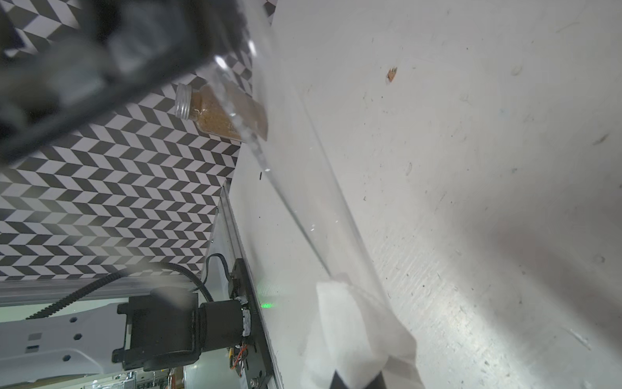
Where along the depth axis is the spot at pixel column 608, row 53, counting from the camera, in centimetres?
Around 10.1 cm.
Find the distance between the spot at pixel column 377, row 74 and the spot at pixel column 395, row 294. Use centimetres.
Somewhere around 16.4 cm.
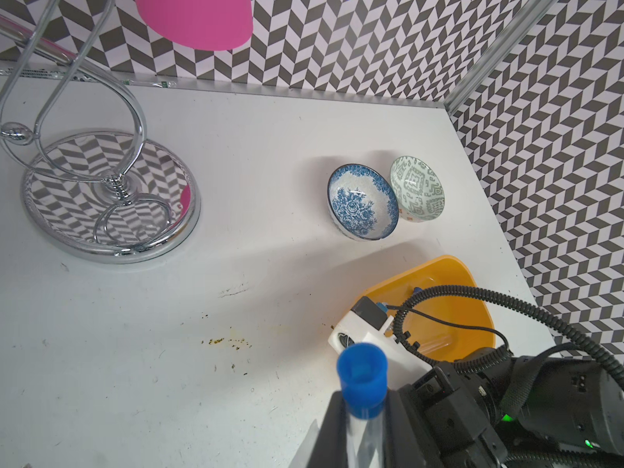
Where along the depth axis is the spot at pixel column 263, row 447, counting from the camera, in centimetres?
Around 29.3 cm.
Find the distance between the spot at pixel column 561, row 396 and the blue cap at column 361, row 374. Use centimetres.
Somewhere around 18.0 cm.
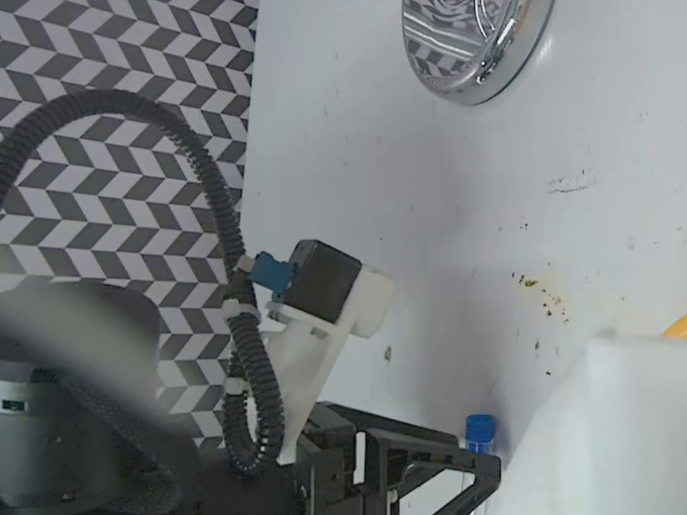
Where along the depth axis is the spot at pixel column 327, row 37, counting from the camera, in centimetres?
Around 61.0 cm.
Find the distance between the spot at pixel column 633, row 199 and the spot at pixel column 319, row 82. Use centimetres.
Somewhere around 38.1 cm.
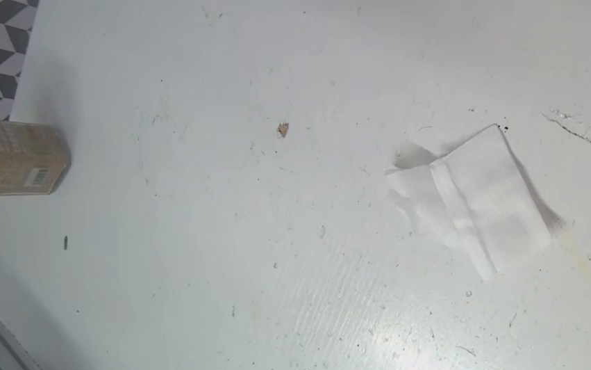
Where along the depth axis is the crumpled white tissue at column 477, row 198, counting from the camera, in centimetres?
Around 25.8 cm.
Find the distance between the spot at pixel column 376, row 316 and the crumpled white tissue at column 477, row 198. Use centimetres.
Somewhere around 9.8 cm.
